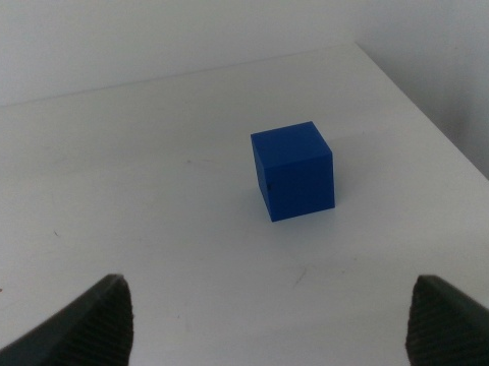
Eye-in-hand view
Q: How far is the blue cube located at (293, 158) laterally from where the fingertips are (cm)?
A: 2.7 cm to the right.
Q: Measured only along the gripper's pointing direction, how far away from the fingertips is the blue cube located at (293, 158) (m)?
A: 0.210 m.
